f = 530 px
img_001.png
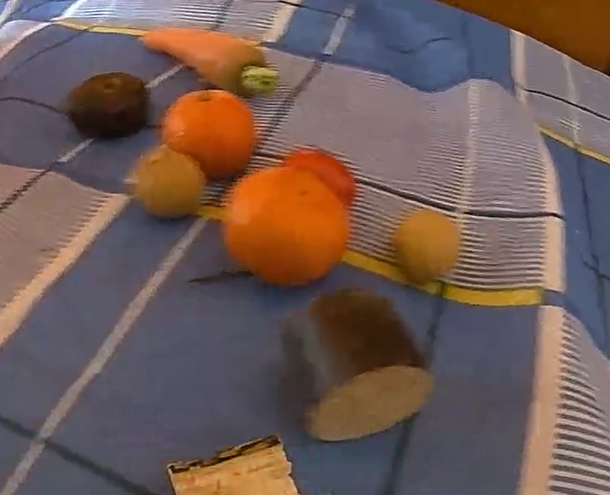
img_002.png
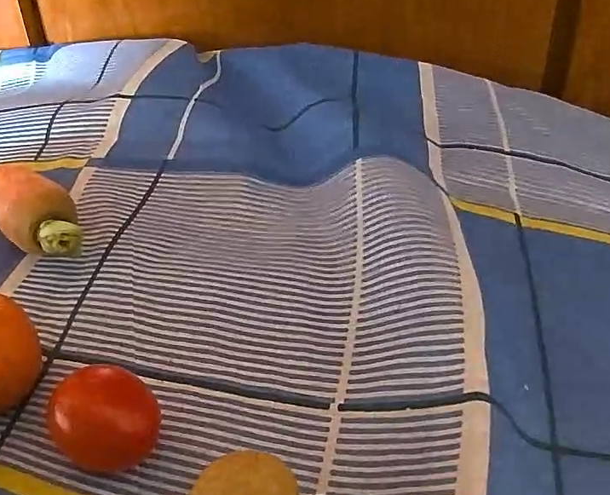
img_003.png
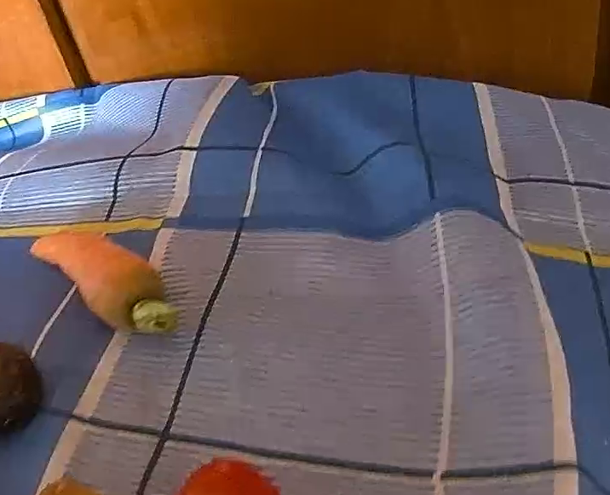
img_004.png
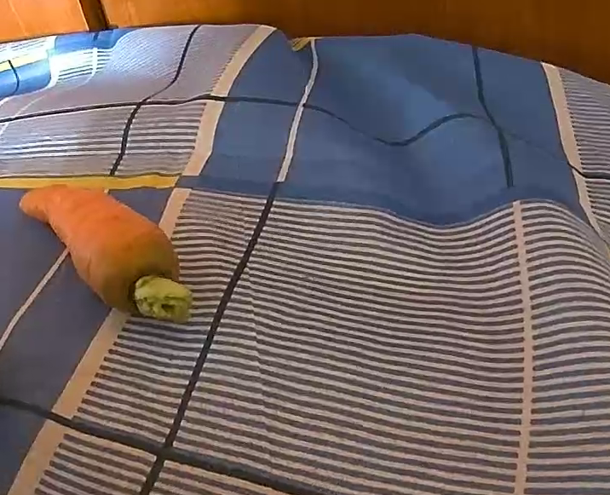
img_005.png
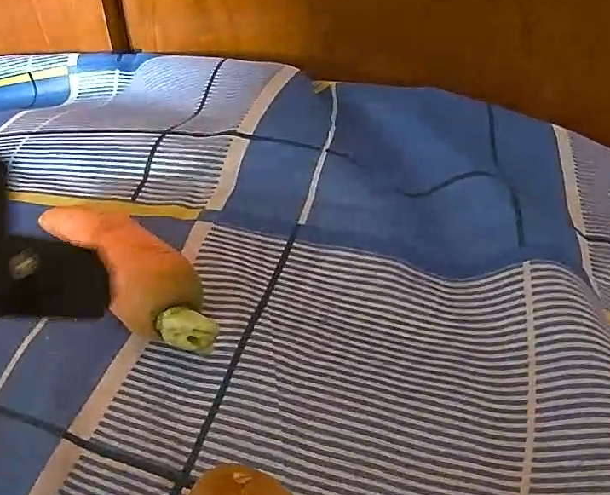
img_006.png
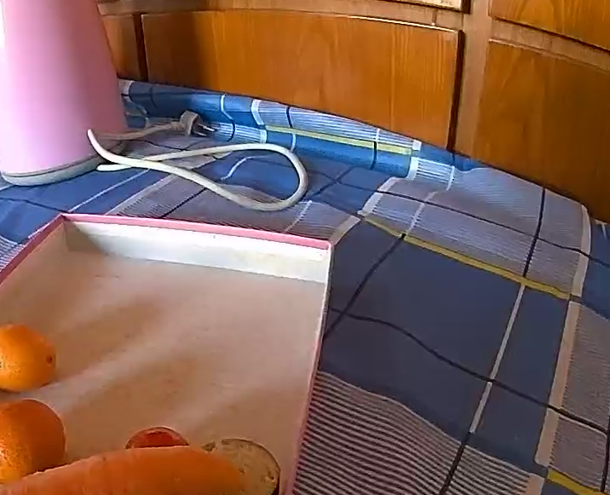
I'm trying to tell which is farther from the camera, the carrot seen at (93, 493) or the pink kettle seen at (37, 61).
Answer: pink kettle
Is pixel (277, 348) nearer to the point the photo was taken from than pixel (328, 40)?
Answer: Yes.
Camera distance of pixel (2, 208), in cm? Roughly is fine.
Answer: 42
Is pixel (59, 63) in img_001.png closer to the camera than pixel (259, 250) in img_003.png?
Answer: No.
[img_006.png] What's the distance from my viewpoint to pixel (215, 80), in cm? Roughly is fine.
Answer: 57
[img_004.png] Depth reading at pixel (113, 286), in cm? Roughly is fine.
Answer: 15
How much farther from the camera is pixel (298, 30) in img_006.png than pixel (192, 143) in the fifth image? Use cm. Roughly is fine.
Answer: 26
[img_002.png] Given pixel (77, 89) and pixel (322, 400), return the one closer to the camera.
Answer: pixel (322, 400)
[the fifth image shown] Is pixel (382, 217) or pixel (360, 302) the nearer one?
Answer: pixel (360, 302)
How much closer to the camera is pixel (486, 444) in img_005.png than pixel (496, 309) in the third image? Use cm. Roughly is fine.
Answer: 4
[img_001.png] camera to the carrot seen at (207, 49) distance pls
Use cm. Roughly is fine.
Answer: 27
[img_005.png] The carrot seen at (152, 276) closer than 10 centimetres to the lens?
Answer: No.
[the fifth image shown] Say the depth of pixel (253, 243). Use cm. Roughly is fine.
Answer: 21
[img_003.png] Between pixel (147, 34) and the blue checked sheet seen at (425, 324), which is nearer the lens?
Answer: blue checked sheet seen at (425, 324)
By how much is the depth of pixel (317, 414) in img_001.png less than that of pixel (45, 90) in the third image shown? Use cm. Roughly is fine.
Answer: 26
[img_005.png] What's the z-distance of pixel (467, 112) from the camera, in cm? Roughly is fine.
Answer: 27
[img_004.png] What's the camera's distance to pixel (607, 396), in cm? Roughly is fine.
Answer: 12
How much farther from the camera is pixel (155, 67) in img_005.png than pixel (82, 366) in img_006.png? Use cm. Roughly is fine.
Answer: 8
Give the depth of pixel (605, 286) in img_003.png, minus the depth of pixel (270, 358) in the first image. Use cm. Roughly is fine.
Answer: 4
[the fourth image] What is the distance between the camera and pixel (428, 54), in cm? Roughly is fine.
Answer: 26
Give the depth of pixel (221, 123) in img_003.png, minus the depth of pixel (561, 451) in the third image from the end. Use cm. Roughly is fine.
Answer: 17
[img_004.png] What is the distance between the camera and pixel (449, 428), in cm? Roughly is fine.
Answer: 13
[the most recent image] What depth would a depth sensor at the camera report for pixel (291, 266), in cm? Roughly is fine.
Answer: 32
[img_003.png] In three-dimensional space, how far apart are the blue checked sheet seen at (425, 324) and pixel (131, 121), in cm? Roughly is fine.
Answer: 24
